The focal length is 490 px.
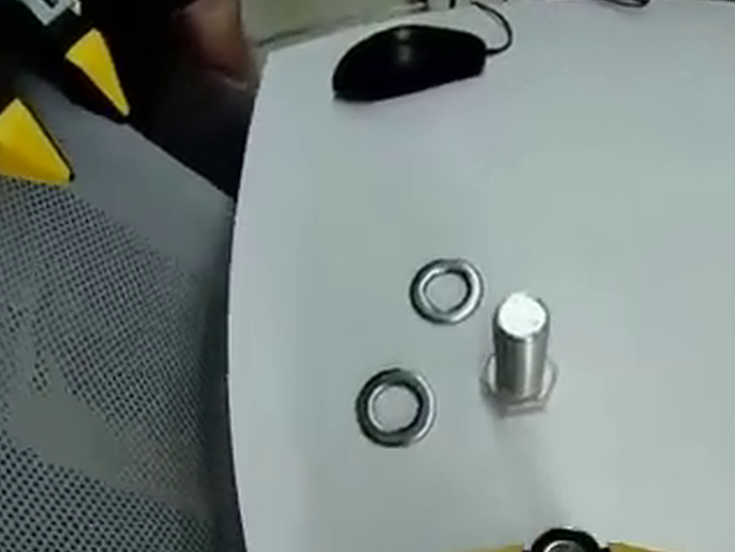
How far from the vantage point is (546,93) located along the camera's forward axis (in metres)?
0.306

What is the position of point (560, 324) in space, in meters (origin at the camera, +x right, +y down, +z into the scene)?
(0.090, 0.022, 0.215)

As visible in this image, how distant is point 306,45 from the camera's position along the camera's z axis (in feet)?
1.363

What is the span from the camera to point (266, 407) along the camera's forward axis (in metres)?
0.234

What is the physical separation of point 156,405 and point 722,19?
0.551 metres

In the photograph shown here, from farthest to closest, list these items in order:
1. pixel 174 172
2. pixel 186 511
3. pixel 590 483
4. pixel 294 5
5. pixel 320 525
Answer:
1. pixel 294 5
2. pixel 174 172
3. pixel 186 511
4. pixel 320 525
5. pixel 590 483

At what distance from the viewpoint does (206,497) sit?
234 mm

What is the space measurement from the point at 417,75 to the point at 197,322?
0.214m

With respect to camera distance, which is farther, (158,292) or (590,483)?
(158,292)

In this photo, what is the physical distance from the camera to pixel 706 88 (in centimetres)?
28.3

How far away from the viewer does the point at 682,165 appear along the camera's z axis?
248mm

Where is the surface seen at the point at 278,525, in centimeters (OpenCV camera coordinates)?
(-4.8, 10.9, 20.2)

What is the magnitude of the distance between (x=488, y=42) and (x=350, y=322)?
25.7cm

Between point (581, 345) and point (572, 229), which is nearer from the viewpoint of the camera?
point (581, 345)

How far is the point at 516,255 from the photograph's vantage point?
24.1 cm

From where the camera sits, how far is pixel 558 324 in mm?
215

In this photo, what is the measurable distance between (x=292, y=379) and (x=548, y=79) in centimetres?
26.2

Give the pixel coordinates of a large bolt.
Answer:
(521, 345)
